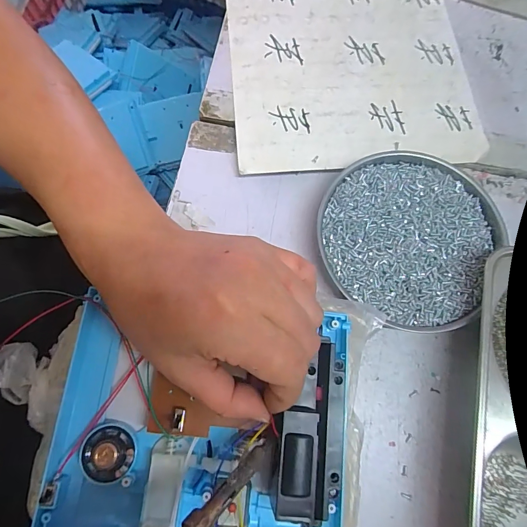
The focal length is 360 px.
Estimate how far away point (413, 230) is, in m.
0.257
